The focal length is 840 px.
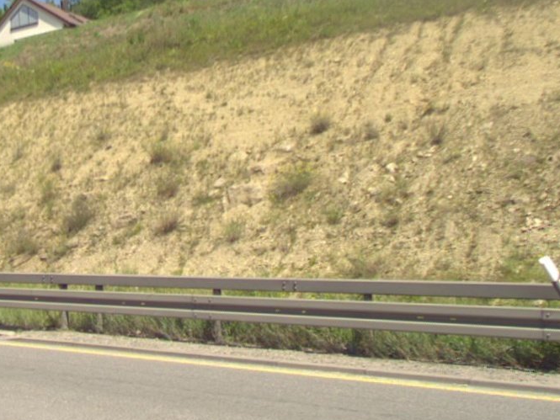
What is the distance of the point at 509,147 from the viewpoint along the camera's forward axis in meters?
16.5

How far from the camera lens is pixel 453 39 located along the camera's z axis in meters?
21.5

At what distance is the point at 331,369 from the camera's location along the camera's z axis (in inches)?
366

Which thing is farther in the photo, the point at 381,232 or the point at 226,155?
the point at 226,155

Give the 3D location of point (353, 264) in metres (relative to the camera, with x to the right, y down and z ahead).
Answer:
(1.14, 0.88, 14.68)

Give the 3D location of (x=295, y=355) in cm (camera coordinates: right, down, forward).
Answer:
(16, 165, 1013)

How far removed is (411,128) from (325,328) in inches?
348

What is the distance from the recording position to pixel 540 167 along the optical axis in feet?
51.6

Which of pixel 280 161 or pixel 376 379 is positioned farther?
pixel 280 161

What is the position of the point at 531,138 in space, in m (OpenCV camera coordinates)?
(4.29, -1.23, 16.62)

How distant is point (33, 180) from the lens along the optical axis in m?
22.2

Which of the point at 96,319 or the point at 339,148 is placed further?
the point at 339,148

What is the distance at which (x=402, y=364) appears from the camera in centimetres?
956

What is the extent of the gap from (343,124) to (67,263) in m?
6.69

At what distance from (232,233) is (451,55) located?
7348mm

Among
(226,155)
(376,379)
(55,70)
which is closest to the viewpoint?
(376,379)

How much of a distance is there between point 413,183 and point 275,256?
9.41 feet

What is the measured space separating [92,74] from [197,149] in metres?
9.39

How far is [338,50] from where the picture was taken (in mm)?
23246

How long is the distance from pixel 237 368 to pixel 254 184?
28.5ft

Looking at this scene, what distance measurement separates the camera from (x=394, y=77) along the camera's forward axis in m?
20.5

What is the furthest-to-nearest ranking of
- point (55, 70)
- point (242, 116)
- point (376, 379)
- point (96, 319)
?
1. point (55, 70)
2. point (242, 116)
3. point (96, 319)
4. point (376, 379)

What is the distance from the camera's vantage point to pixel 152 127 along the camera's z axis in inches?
888
